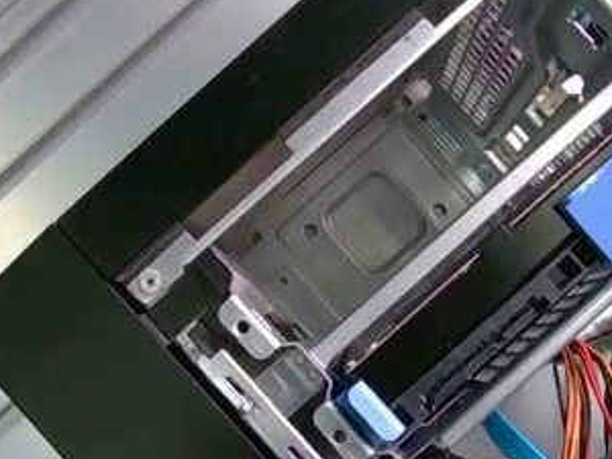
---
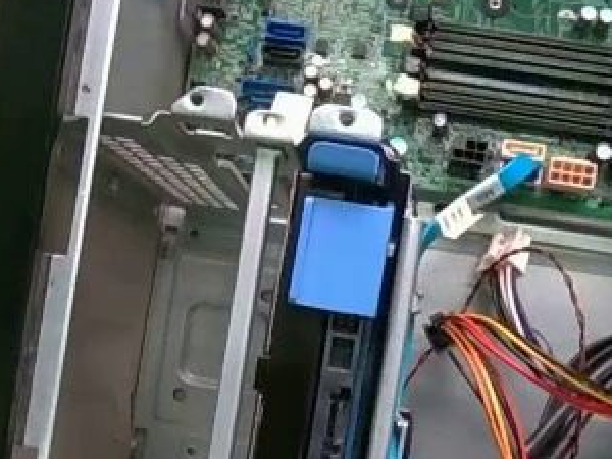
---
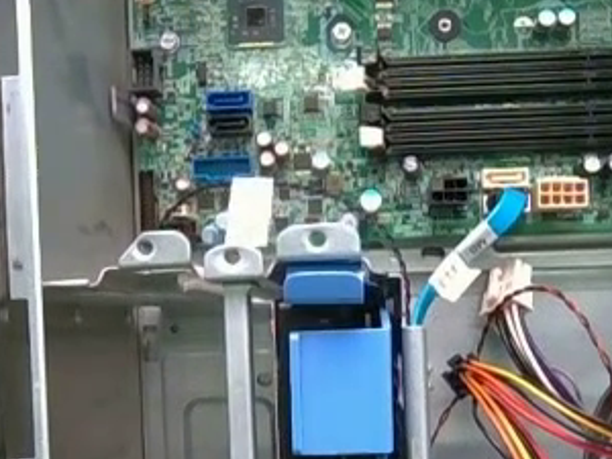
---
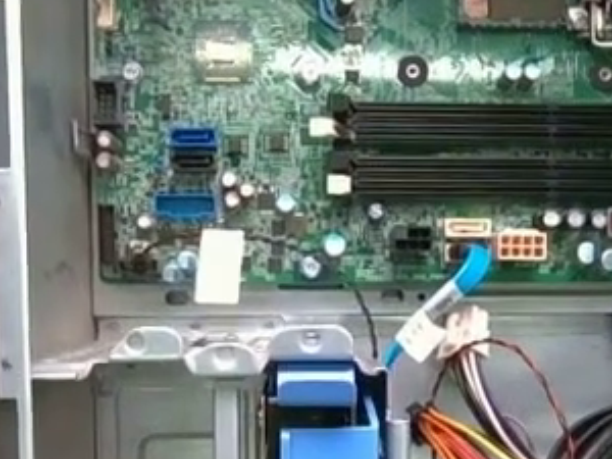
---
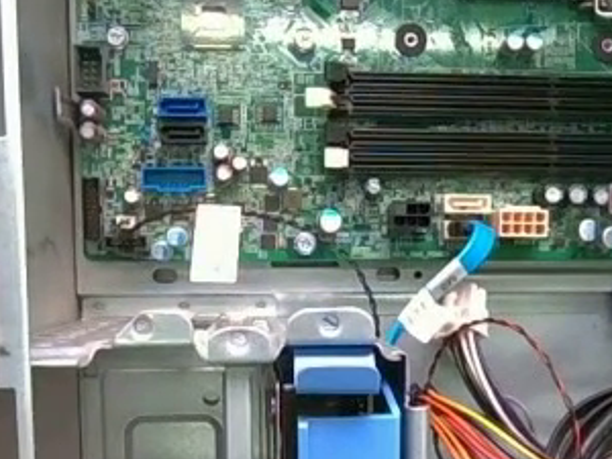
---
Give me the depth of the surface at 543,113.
about 30.2 centimetres
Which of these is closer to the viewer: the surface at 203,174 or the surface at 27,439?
the surface at 27,439
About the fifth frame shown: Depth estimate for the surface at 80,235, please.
about 29.8 centimetres
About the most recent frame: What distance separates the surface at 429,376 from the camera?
about 30.7 centimetres
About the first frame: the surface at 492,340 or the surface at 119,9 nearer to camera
the surface at 492,340
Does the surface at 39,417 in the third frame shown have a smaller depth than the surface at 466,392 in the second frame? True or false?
true
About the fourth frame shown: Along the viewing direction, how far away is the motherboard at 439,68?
about 31.8 centimetres
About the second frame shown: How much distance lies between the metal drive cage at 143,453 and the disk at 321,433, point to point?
about 17.3 centimetres
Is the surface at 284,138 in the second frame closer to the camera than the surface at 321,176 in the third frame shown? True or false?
true
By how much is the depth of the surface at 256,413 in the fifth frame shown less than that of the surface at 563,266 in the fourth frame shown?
15.1 centimetres
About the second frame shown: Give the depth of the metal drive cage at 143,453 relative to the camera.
about 34.2 centimetres
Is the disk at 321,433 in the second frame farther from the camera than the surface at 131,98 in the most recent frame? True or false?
false
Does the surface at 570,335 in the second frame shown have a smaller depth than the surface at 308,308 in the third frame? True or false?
false
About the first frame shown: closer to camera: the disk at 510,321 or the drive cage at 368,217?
the disk
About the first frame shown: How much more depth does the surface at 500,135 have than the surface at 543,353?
about 12.1 centimetres
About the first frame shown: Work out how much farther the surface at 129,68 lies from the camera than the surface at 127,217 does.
about 18.9 centimetres
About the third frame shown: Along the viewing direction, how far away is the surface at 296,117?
about 31.7 centimetres
